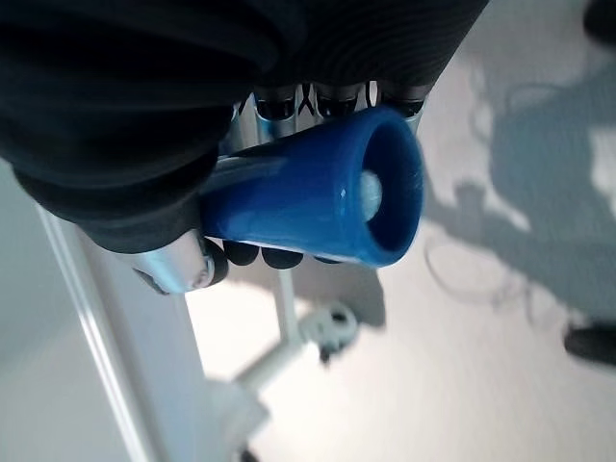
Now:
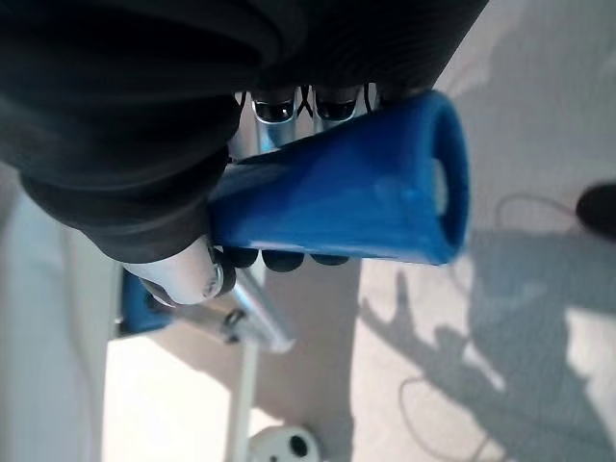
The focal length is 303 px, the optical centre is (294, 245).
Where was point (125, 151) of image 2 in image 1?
on the gripper
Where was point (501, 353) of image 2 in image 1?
[522, 193]
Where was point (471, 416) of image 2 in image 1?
[492, 255]
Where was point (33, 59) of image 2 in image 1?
on the gripper
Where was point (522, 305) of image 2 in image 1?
[541, 140]
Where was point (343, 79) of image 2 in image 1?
on the gripper
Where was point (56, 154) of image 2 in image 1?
on the gripper
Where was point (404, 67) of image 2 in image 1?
on the gripper
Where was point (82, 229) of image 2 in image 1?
on the gripper
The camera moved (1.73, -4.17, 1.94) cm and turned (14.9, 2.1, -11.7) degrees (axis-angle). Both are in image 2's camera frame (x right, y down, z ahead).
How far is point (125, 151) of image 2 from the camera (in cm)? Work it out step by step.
In image 1: it moves with the camera, so can't triangulate
Depth by eye: about 4.9 cm
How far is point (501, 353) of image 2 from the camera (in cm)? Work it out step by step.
In image 1: (522, 193)
Lens distortion: small
Corrected for the turn = (522, 193) rotated by (-14.9, -2.1, 11.7) degrees = (505, 318)
Shift in y = 318 - 353 = -35 px
Pixels from centre = 318 - 245 = 73 px
Depth = (focal length * move down - pixels from centre * move ahead) / shift = (303 * (-4.17) - 73 * 1.94) / (-35) = (-1263.51 - 141.62) / (-35) = -1405.13 / (-35) = 40.1 cm
